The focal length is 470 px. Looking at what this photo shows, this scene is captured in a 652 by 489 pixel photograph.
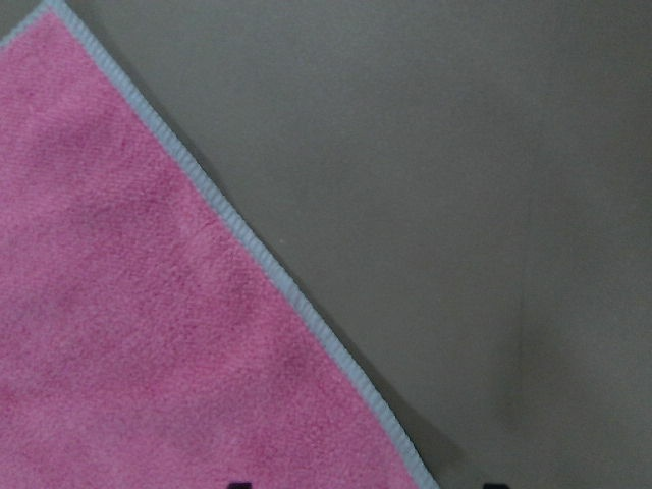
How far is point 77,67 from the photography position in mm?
179

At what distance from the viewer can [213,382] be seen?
17.4 centimetres

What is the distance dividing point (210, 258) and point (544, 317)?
0.118 metres

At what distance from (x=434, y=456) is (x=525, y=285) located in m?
0.068

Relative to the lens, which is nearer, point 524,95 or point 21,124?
point 524,95

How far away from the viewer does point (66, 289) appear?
0.604ft

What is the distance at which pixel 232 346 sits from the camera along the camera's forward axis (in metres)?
0.174

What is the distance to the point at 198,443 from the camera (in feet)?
0.582

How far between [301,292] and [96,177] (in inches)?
3.56

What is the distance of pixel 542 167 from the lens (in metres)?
0.154

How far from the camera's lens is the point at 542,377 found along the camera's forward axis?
0.518ft

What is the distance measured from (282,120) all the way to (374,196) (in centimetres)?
4.2

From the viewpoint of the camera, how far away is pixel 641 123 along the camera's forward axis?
148mm

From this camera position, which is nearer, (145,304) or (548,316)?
(548,316)

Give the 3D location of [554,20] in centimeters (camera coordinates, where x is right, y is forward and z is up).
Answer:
(7.3, 15.0, 7.1)

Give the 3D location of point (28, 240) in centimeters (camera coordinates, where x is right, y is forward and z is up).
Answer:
(-11.9, 18.7, 0.1)

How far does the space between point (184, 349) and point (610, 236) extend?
154 mm

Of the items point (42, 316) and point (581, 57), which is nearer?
point (581, 57)

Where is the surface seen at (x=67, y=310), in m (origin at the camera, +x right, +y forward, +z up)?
(-0.102, 0.184, -0.026)

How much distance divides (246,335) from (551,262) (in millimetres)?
109

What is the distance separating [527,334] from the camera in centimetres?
15.8
